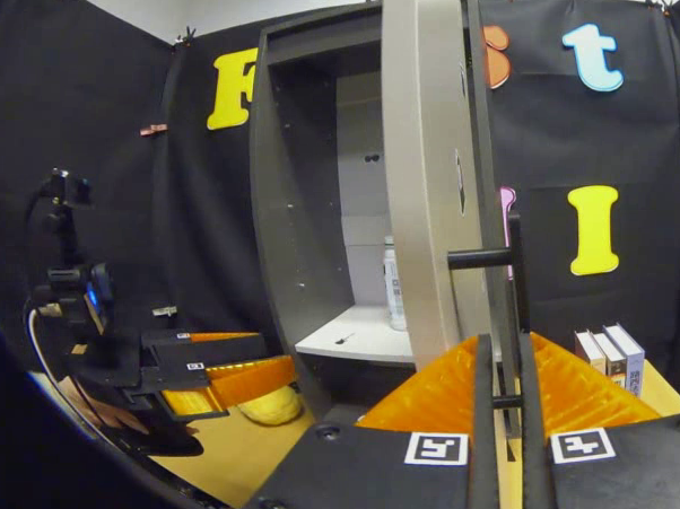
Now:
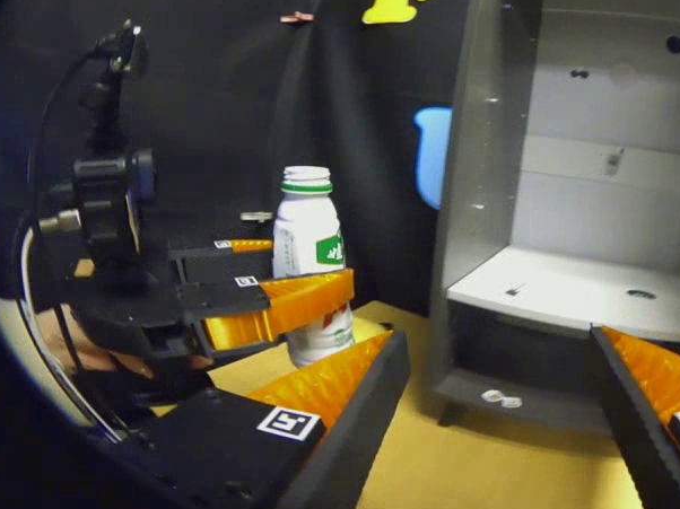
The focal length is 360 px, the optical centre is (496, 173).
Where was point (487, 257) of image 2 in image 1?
[331, 317]
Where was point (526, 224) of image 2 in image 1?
[361, 286]
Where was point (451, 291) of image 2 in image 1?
[298, 347]
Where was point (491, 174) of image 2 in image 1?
[307, 256]
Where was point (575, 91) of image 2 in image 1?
[371, 174]
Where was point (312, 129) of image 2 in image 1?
[187, 232]
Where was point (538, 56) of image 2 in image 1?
[338, 148]
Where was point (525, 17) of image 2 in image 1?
[314, 122]
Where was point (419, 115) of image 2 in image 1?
hidden
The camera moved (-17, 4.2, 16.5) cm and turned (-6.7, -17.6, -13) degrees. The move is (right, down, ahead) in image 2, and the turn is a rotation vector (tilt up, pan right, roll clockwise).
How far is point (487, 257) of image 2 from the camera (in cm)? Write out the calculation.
Match in image 1: (331, 317)
Lens distortion: too large to triangulate
Depth by eye ≈ 54.8 cm
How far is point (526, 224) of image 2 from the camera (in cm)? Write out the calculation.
Match in image 1: (361, 286)
Lens distortion: too large to triangulate
Depth by eye ≈ 65.5 cm
